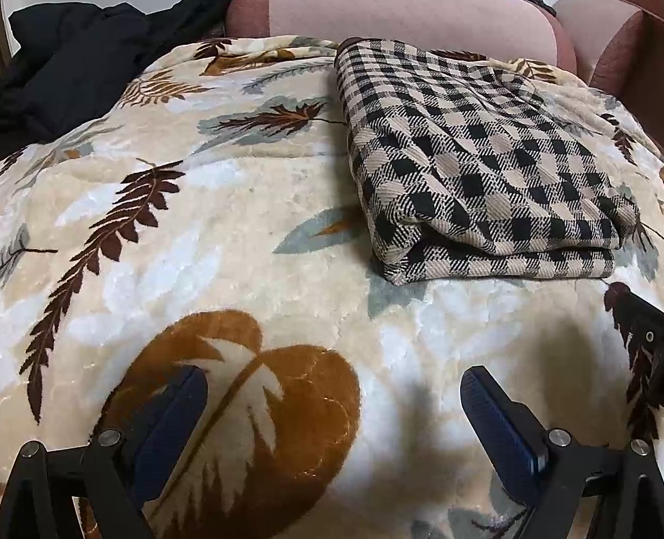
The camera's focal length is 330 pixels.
Taking depth into account, what's the distance between the pink bolster cushion near (x=390, y=3) and pixel (x=315, y=194) (centimetres)? Tell me briefly.
Answer: roughly 52.8 centimeters
Farther one, the pink bolster cushion near (x=390, y=3) or the leaf-patterned blanket near (x=190, y=251)? Answer in a sentence.
Answer: The pink bolster cushion is deeper.
Estimate how far from the lens the black-and-beige checked garment near (x=485, y=172) is. Use centimetres. Answer in a sentence.
Answer: Its depth is about 16.6 centimeters.
Give me the range from the camera to pixel (x=505, y=370). Use centimetres. Answer in a sentence.
Answer: It's about 13.8 centimeters away.
